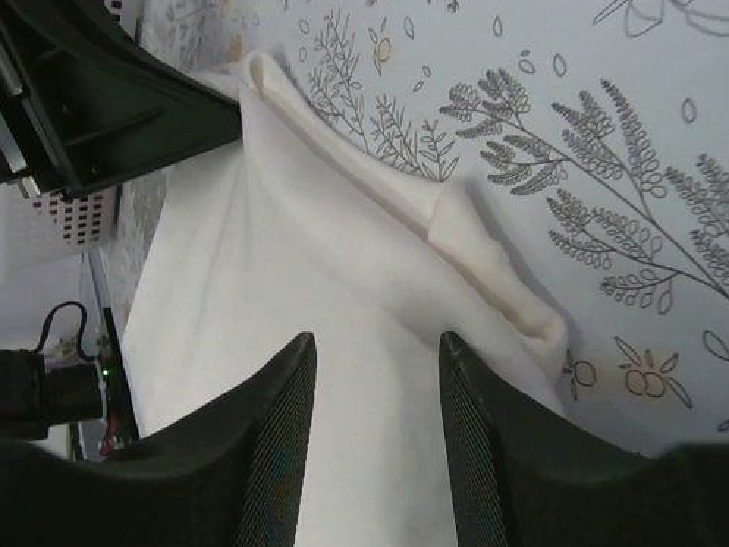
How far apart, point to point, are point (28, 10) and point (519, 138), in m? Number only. 0.223
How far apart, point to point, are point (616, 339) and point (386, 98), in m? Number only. 0.110
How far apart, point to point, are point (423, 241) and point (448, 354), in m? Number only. 0.045
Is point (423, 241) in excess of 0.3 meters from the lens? nope
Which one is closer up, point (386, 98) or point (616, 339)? point (616, 339)
